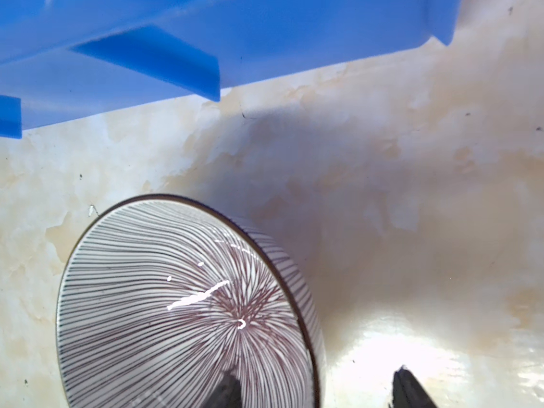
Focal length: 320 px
Check whether the distance from the camera to the spot at pixel (224, 97) exceeds 30 centimetres.
no
How much distance separates the camera from the spot at pixel (455, 341) in cm? Reply in plain English.
It's roughly 12.3 centimetres from the lens.
Which one is closer to the lens, the spot at pixel (345, 69) or the spot at pixel (515, 253), in this image? Reply in plain English.
the spot at pixel (515, 253)
Quick one: depth of the spot at pixel (430, 311) in cm? Reply in plain English.
That's 12.7 centimetres.
How far back from the lens is the spot at pixel (388, 134) in cm? Reply in plain English.
13.1 centimetres or so.
